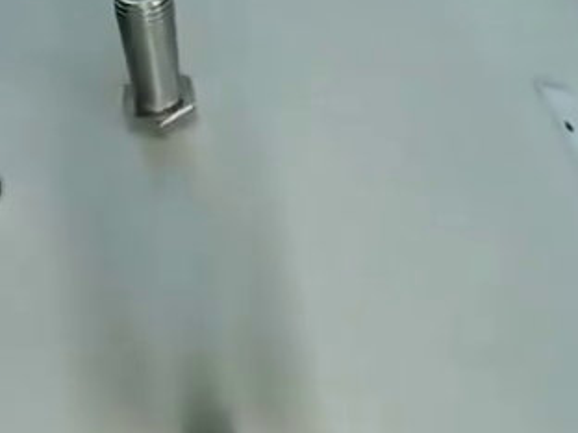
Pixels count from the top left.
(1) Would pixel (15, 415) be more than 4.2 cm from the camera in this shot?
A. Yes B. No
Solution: A
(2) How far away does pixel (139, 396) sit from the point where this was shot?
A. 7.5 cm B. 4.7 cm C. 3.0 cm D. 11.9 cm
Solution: D
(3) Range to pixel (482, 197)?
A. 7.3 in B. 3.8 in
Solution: A
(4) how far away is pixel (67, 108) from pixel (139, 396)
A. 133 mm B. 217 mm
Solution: A
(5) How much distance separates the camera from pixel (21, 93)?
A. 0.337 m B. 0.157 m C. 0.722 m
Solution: B
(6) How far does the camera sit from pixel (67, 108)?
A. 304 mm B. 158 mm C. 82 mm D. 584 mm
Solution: B
